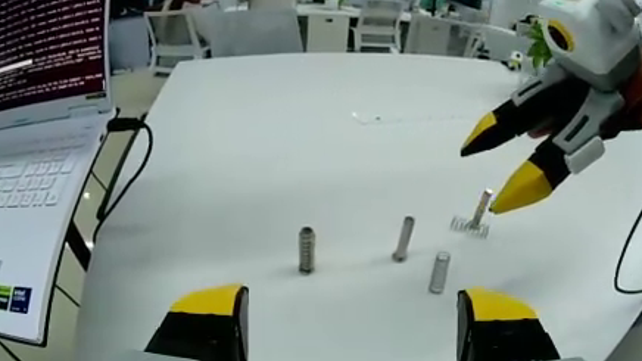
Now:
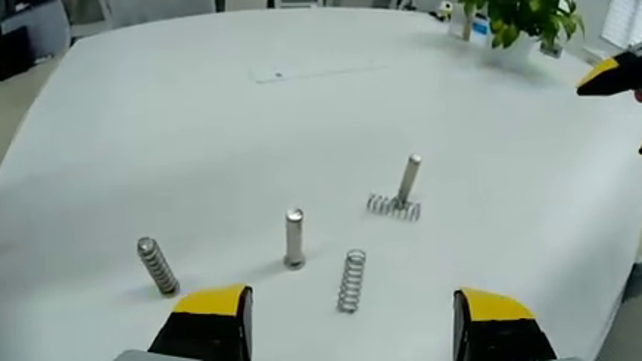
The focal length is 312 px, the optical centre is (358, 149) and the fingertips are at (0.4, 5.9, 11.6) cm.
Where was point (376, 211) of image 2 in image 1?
[457, 228]
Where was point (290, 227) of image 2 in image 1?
[404, 229]
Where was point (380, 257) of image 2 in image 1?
[459, 260]
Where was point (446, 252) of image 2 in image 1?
[509, 265]
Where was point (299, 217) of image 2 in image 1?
[410, 222]
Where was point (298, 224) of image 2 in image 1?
[410, 227]
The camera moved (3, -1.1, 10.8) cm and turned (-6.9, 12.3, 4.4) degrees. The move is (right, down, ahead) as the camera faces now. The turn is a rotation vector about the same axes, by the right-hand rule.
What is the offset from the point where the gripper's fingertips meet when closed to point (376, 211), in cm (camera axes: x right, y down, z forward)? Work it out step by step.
Same point in image 1: (457, 228)
Lens distortion: too large to triangulate
Depth by eye ≈ 29.3 cm
Right of the camera = (x - centre x) * depth / focal length = (376 - 358) * 29.3 / 312 = 1.7 cm
Down from the camera = (y - centre y) * depth / focal length = (211 - 149) * 29.3 / 312 = 5.8 cm
From the fingertips = (right, down, depth) - fingertips = (1.7, 5.8, 29.3) - (0.4, 5.9, 11.6) = (1.3, -0.1, 17.7) cm
Between the fingers? no
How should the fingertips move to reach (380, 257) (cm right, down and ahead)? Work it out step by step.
Same point in image 1: (459, 260)
Lens distortion: too large to triangulate
Depth by eye ≈ 25.0 cm
Right of the camera ≈ 1.8 cm
Down from the camera ≈ 9.0 cm
From the fingertips = (right, down, depth) - fingertips = (1.8, 9.0, 25.0) - (0.4, 5.9, 11.6) = (1.4, 3.1, 13.4) cm
Between the fingers? no
